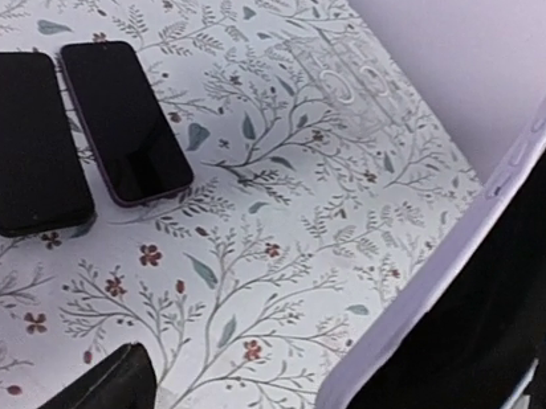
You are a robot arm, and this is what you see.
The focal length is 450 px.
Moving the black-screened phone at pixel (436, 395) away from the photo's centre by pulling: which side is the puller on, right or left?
Right.
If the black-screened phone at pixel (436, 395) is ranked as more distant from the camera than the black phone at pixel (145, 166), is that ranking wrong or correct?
Wrong.
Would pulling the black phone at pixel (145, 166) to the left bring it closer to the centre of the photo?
No.
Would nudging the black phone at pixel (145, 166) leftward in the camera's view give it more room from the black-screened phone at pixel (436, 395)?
Yes.
